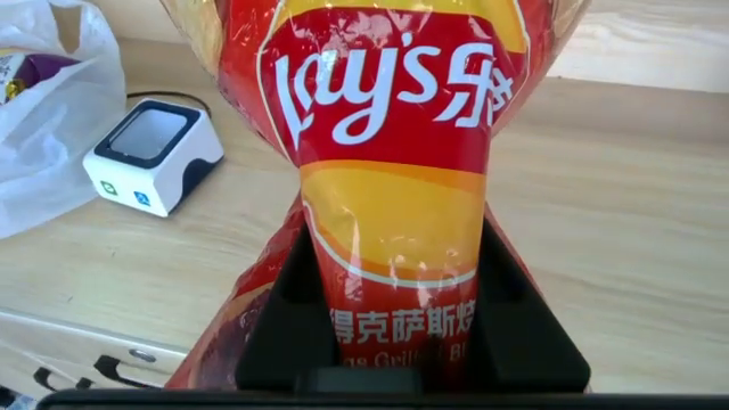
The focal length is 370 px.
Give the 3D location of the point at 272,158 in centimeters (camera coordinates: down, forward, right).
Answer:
(-5.7, 45.4, -11.0)

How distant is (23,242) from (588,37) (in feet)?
2.430

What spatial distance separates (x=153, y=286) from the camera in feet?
1.105

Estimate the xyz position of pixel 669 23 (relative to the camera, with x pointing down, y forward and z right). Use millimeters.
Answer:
(-252, 508, 424)

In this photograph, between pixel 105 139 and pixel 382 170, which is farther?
pixel 105 139

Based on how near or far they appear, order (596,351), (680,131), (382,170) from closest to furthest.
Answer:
(382,170), (596,351), (680,131)

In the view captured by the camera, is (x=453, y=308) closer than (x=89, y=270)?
Yes

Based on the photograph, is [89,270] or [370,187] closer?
[370,187]

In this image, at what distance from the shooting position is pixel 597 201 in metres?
0.411

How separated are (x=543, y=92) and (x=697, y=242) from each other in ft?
0.940

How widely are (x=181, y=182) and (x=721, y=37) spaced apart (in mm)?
724

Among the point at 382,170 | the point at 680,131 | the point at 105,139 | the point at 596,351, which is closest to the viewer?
the point at 382,170

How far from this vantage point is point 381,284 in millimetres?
69

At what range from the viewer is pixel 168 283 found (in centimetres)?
33.9

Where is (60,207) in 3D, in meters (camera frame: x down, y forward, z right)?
(0.003, 0.385, -0.316)

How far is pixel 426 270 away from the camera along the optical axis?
0.069 meters

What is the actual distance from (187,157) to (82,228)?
13.0 cm

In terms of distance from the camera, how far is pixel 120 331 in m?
0.310

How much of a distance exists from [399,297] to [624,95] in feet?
2.140

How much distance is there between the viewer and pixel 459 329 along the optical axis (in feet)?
0.240

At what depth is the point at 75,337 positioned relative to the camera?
0.328 m

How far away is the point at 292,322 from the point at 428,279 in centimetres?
2.8

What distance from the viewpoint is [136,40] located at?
0.672 metres
